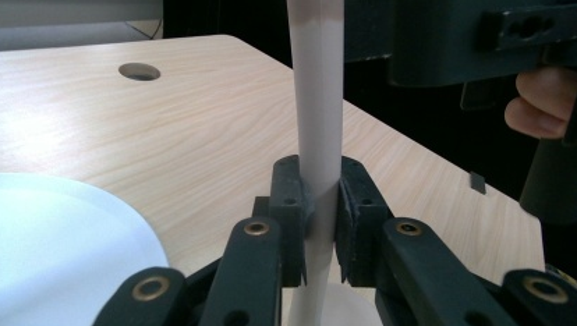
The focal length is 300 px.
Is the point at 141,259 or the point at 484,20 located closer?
the point at 484,20

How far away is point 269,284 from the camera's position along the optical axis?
0.055 metres

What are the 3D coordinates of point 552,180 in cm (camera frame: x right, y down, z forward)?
(12.9, 0.9, 14.7)

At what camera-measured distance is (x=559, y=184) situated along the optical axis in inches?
5.76

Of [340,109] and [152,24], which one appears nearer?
[340,109]

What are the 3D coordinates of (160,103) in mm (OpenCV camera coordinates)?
(-149, -69, 353)

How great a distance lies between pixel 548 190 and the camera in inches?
5.89

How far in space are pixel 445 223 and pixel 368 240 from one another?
0.319m

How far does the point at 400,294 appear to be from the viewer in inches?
2.73

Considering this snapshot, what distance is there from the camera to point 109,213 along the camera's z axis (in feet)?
0.701

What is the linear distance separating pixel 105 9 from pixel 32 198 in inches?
57.74

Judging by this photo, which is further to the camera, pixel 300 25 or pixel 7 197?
pixel 7 197

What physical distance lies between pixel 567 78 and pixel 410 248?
0.119m

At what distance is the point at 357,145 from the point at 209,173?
0.713 feet

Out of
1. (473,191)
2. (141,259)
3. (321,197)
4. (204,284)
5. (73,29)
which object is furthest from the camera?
(73,29)

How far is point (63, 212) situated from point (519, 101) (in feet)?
0.916

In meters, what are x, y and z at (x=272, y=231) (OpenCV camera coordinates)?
(-0.004, 0.016, 0.070)

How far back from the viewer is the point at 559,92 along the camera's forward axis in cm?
12.5

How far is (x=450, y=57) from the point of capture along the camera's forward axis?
0.092 metres

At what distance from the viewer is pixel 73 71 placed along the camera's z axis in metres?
0.347

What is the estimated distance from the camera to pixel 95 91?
33.3cm

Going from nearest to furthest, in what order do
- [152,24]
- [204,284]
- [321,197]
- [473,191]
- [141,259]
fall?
[204,284], [321,197], [141,259], [473,191], [152,24]

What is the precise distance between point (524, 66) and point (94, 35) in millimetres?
1849
